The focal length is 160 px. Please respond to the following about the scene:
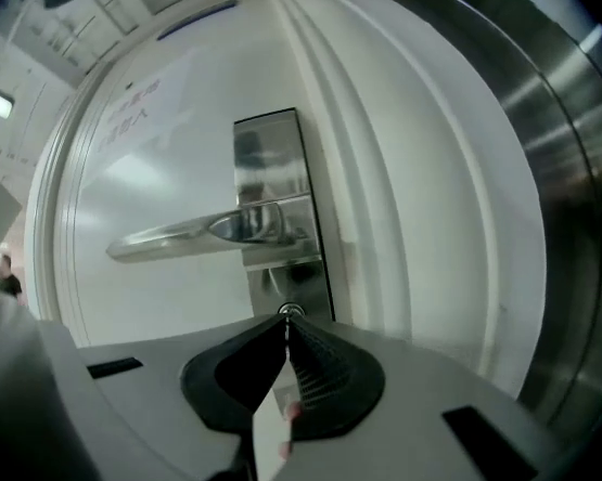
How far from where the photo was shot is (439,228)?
0.301 feet

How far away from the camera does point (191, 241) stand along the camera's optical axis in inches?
3.02

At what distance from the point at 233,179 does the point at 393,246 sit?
0.146 m

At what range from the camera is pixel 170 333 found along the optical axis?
14.1cm

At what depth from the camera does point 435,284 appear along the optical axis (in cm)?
9.2

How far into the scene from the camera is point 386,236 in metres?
0.103

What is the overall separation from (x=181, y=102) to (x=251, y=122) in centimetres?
14.2

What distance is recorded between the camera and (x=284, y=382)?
0.442 ft

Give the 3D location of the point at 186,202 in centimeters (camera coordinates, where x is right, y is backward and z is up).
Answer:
(-12.0, -14.6, 4.0)

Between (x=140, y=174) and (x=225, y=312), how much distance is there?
214 millimetres

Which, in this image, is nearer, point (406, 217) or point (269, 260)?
point (406, 217)

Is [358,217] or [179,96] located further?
[179,96]

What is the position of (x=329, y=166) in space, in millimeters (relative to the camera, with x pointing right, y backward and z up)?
(25, -135, 64)

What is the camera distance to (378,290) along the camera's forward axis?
0.104 m

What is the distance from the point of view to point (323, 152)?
0.450 ft

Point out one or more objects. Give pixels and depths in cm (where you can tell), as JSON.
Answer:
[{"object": "lever handle", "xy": [200, 231], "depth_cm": 7.6}, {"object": "steel lock plate", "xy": [270, 153], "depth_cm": 13.8}, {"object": "round lock cylinder", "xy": [289, 310]}]

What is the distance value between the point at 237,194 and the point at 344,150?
0.325 feet

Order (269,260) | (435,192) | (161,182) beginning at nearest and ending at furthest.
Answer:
(435,192)
(269,260)
(161,182)
